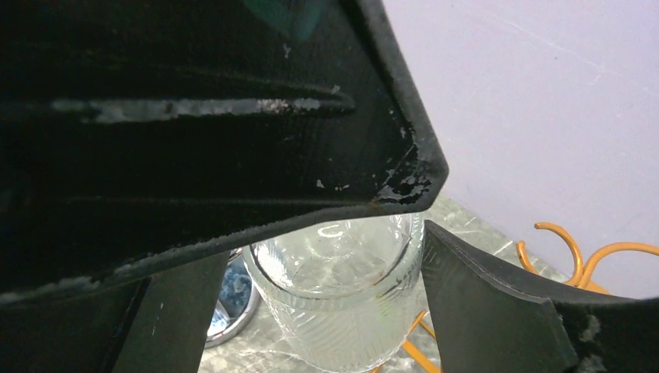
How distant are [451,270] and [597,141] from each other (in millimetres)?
405

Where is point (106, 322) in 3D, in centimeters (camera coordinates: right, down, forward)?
(-4.7, 2.8, 6.9)

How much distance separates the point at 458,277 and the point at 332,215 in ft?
0.173

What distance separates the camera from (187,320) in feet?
0.347

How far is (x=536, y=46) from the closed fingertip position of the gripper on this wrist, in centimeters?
36.8

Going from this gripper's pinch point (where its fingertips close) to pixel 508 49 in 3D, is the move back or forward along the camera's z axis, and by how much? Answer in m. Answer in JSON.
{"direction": "forward", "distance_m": 0.246}

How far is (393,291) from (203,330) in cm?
6.9

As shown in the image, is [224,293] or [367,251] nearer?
[367,251]

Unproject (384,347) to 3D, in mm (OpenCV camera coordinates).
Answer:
(20, 68, 140)

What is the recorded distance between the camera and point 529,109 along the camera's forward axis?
0.422 meters

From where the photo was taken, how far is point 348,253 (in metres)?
0.112

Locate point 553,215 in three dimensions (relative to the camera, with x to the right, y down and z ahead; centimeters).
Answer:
(32.0, 4.5, 49.0)

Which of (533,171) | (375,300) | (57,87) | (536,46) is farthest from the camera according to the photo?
(533,171)

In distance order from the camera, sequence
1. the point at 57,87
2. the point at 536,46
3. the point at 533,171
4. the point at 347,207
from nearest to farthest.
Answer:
the point at 57,87
the point at 347,207
the point at 536,46
the point at 533,171

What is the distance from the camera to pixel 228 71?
4.4 cm

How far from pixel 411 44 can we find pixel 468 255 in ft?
1.435

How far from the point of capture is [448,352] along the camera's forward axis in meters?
0.107

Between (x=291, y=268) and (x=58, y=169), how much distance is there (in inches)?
3.16

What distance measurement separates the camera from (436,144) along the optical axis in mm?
67

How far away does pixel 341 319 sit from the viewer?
112mm

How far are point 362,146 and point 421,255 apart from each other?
7.9 cm

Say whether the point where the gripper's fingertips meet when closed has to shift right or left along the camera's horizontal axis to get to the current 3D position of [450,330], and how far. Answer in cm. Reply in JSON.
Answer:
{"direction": "right", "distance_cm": 4.2}

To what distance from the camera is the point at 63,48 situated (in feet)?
0.117

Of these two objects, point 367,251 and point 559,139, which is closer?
point 367,251

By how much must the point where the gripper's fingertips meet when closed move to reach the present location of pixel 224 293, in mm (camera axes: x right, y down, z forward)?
(-143, 127, 302)

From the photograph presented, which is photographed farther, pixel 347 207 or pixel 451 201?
pixel 451 201

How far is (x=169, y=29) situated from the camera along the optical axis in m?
0.039
